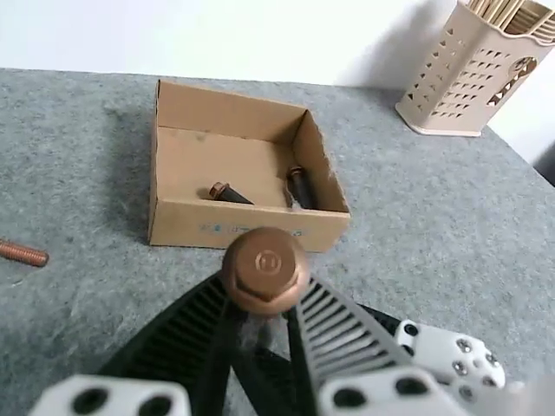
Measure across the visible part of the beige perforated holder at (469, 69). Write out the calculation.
Actual size ≈ 15.3 cm
Opposite edges: (439, 133), (501, 31)
Size in pixels = sqrt((501 - 439)^2 + (133 - 31)^2) = 119 px
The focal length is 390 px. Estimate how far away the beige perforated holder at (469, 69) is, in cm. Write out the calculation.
Depth = focal length * actual size / size in pixels = 390 * 15.3 / 119 = 50.1 cm
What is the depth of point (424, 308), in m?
0.342
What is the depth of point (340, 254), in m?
0.355
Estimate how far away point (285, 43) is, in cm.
49.8
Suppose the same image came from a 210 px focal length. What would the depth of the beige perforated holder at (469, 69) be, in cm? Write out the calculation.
Depth = focal length * actual size / size in pixels = 210 * 15.3 / 119 = 27.0 cm
